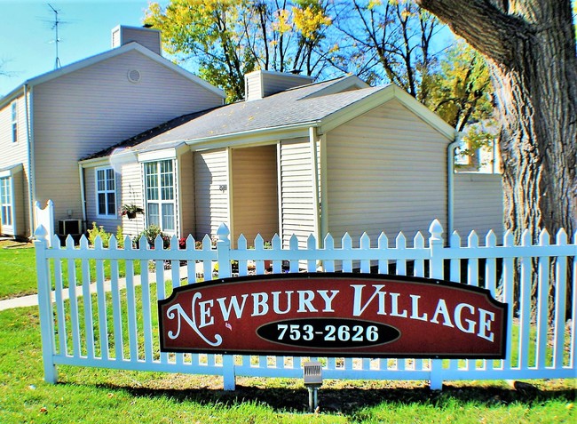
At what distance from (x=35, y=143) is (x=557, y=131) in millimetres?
17053

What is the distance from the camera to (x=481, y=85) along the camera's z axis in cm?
2131

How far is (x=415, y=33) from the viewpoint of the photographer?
28.4m

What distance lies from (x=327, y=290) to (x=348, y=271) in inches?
9.2

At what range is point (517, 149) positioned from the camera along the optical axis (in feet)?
18.1

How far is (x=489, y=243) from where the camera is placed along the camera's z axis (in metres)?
3.92

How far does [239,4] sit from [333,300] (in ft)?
104

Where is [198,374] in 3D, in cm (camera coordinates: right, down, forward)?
(-82, 148, 431)

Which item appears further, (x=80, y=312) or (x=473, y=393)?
(x=80, y=312)

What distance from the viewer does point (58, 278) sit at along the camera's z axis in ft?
13.0

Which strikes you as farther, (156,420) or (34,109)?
(34,109)

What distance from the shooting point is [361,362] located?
433cm

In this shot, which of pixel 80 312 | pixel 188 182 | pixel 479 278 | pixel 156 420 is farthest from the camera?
pixel 188 182

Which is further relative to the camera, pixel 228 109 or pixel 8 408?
pixel 228 109

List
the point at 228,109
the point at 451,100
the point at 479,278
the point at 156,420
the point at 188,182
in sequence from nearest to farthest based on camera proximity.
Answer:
1. the point at 156,420
2. the point at 479,278
3. the point at 188,182
4. the point at 228,109
5. the point at 451,100

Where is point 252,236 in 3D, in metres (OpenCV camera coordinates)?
(-0.96, 0.64, 12.68)

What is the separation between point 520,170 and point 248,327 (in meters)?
3.70

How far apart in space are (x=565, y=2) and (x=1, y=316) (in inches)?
317

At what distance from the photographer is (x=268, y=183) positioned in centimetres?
1281

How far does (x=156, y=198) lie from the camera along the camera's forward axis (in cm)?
1403

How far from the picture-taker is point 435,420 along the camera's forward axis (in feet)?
11.3

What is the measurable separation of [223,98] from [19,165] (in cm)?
876

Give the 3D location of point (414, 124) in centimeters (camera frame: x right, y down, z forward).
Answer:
(309, -213, 1159)
